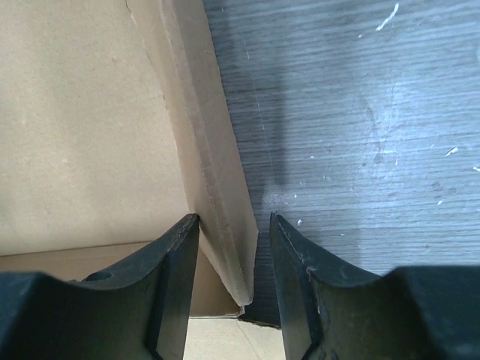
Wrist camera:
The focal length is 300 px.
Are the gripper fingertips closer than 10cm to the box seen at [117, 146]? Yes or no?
yes
